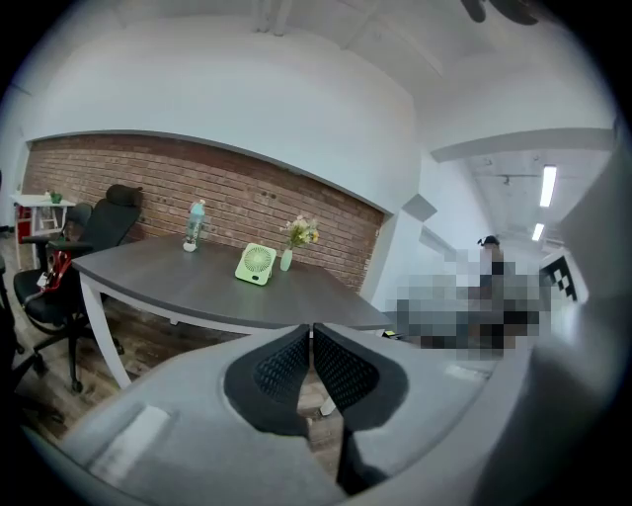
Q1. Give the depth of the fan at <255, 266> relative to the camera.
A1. About 587 millimeters

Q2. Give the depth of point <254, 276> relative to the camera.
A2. About 569 millimeters

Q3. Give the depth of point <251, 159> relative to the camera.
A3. About 955 millimeters

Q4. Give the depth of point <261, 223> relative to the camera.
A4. About 1074 millimeters

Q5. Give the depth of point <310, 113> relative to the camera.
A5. About 890 millimeters

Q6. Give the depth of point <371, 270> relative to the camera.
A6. About 1442 millimeters

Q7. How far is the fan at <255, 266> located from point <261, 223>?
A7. About 577 millimeters

